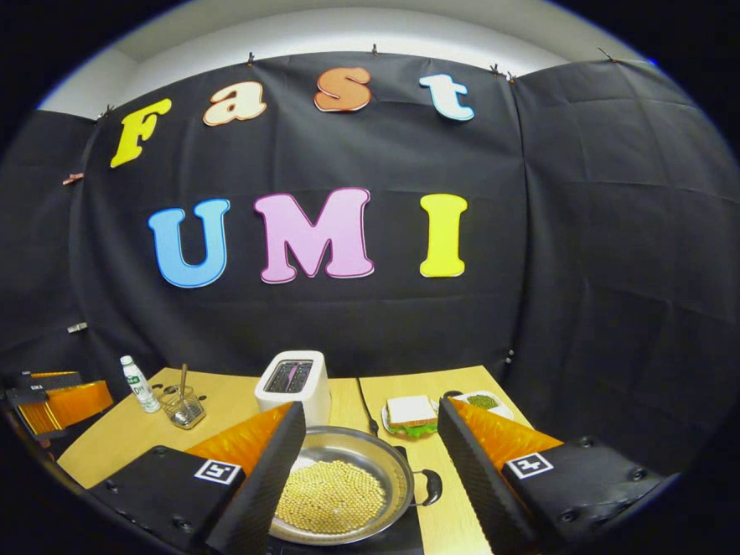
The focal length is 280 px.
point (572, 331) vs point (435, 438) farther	Point (572, 331)
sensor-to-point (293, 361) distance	59.4 cm
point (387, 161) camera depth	82.7 cm
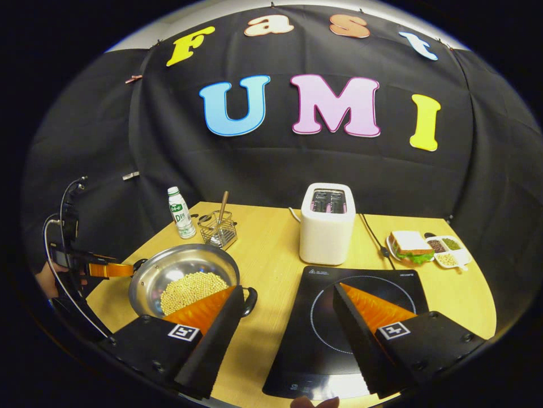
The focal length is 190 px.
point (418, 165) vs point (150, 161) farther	Point (150, 161)
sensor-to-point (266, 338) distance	25.6 cm
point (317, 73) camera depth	56.6 cm
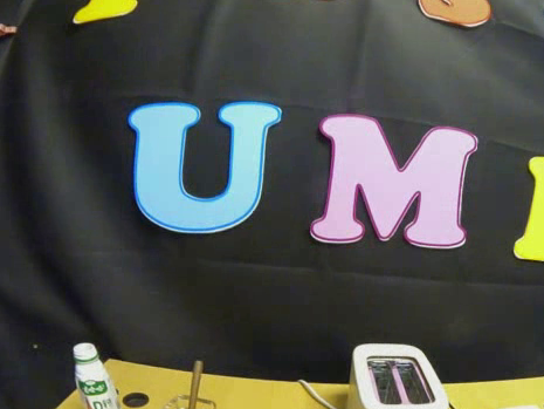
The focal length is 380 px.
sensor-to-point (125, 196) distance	81.5 cm
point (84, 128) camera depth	81.8 cm
